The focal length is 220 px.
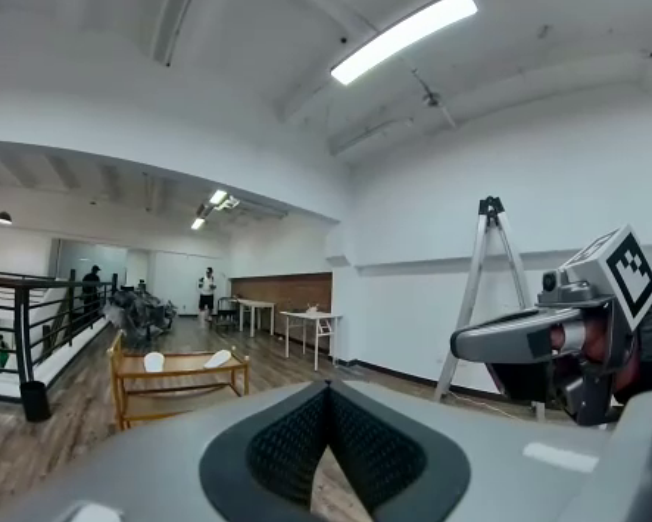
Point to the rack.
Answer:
(180,385)

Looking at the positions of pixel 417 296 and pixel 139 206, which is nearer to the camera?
pixel 417 296

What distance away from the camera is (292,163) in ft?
8.859

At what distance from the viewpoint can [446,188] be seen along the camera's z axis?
2.298 m

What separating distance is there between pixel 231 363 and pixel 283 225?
13.435ft

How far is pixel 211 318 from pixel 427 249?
5.292 m

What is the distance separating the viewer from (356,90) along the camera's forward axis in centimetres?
218.7

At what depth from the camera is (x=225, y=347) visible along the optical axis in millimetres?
3569

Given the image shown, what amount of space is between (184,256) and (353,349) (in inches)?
220.00

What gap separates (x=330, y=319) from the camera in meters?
3.195

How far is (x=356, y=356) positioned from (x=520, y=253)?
2.415 meters

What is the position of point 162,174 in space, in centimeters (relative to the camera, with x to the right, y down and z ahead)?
(-158.7, -87.0, 181.6)

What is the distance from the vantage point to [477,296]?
1988mm

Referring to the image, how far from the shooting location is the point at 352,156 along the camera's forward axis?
10.655ft

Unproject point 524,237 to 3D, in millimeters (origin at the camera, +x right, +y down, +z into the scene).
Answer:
(1860, -246, 1674)

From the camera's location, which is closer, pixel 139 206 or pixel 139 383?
pixel 139 383

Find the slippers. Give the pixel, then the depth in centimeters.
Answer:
[153, 362], 88.1 centimeters

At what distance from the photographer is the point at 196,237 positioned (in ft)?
20.071

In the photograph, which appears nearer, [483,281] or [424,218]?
[483,281]
